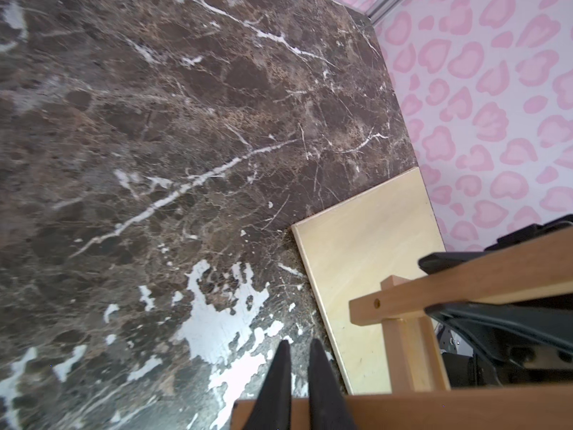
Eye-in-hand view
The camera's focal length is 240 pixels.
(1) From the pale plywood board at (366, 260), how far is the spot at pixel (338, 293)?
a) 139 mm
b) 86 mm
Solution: b)
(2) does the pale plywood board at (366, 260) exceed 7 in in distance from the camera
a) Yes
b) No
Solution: a)
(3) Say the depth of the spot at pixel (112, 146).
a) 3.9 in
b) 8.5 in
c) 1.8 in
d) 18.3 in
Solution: b)
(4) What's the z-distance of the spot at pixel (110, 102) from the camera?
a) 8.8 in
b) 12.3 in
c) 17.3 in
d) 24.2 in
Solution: a)
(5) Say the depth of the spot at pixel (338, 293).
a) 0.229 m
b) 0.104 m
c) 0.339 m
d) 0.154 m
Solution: c)
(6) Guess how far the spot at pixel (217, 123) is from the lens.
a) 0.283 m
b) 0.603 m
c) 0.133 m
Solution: a)
